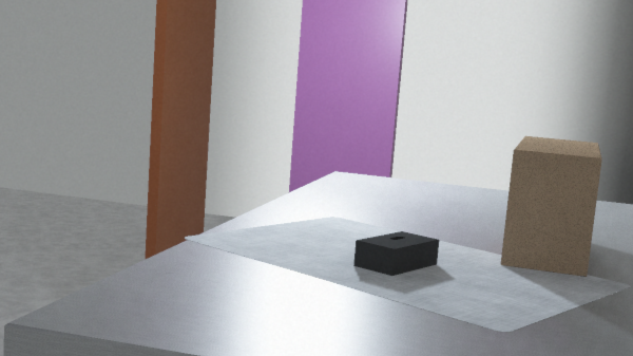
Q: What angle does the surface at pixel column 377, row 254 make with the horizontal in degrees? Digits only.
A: 90
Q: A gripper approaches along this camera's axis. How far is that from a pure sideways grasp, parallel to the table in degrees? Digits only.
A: 8
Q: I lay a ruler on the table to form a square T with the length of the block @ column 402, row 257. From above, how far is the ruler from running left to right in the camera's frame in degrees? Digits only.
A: 39
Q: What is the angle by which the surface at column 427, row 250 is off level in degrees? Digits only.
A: 90
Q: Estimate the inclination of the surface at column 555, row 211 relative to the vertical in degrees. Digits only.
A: 0
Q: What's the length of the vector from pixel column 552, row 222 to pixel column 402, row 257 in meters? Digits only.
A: 0.172
